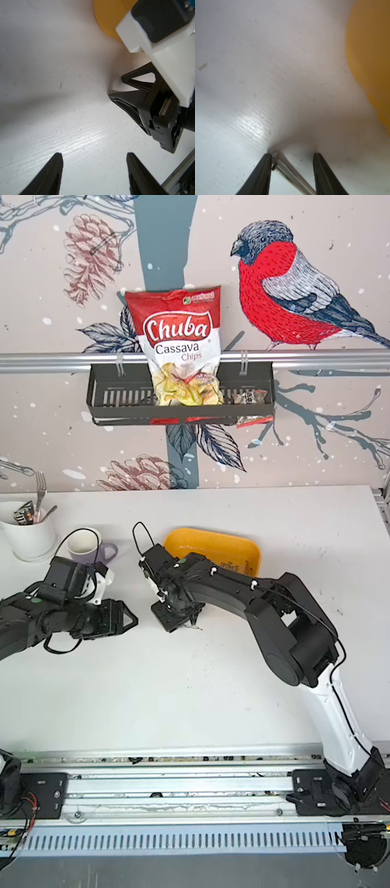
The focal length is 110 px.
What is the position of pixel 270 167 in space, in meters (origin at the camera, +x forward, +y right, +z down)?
(0.091, -0.018, 0.054)

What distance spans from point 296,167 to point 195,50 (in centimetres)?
11.3

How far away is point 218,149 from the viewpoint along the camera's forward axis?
0.297ft

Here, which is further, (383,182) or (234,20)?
(383,182)

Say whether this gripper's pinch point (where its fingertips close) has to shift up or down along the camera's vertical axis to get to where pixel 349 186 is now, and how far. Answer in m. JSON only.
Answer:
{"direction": "down", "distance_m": 0.025}

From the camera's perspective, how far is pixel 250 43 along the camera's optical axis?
0.237 ft

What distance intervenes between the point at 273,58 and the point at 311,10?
0.121ft

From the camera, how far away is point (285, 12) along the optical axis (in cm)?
6.8

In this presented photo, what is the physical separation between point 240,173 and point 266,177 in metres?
0.03

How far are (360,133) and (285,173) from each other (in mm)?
71

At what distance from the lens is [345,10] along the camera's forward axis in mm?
69

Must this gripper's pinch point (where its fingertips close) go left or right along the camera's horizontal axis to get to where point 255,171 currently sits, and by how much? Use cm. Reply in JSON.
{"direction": "left", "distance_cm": 2.4}

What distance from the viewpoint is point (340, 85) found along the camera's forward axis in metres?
0.08

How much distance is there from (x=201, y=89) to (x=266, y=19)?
0.213 feet

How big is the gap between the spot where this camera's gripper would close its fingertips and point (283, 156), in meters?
0.009

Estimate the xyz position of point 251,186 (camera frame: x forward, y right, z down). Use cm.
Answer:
(6.2, -2.3, 4.6)

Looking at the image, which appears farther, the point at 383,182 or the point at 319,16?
the point at 383,182

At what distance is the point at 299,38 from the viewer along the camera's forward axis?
0.236 ft

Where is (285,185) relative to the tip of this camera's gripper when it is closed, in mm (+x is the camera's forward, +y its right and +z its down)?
(4, -7, 24)

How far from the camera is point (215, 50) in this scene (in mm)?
73

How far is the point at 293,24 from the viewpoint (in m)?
0.07

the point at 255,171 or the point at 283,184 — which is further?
the point at 283,184

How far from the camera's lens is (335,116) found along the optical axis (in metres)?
0.09

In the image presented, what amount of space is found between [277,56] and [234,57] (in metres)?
0.03

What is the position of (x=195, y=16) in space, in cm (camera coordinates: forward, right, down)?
(6.9, -6.2, -4.8)
